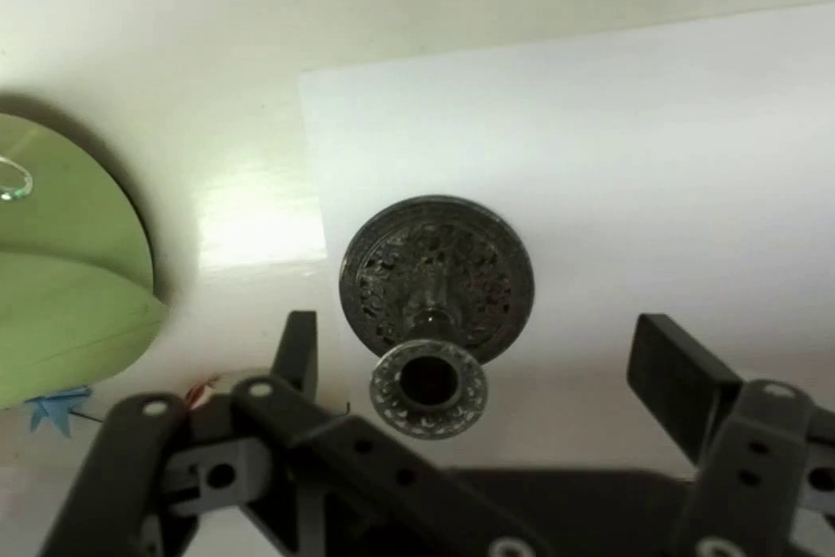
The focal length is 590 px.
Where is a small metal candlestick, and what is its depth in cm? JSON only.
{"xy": [437, 284], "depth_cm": 26.9}
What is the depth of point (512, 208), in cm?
27.3
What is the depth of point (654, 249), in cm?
27.2
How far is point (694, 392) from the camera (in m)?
0.129
